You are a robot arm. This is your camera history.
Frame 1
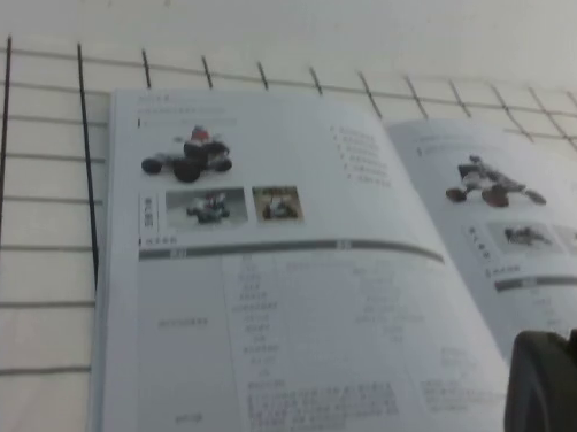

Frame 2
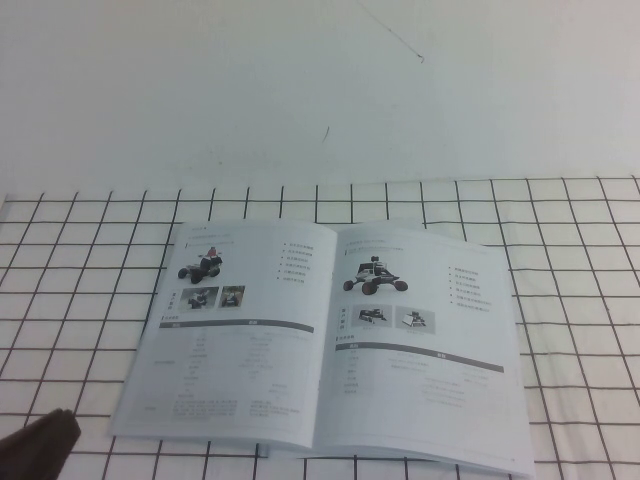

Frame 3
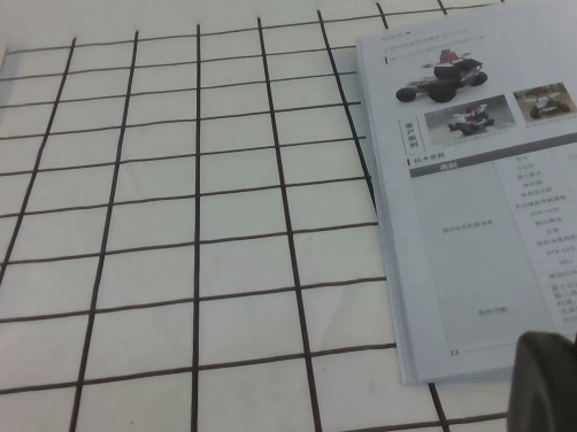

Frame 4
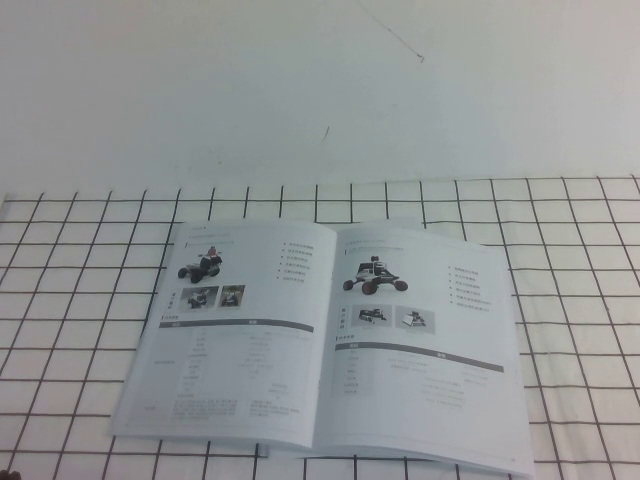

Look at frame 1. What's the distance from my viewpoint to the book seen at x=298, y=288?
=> 37.7 centimeters.
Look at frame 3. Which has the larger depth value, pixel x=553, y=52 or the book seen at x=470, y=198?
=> Pixel x=553, y=52.
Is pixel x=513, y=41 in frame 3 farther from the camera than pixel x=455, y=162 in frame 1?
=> No.
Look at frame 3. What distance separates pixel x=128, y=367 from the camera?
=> 32.0 centimeters.
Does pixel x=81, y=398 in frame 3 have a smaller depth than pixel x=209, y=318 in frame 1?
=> Yes.
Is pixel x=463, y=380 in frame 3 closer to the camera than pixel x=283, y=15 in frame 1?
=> Yes.
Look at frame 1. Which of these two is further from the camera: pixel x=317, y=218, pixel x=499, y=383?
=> Pixel x=317, y=218.
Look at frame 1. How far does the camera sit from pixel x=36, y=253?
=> 38.3 centimeters.
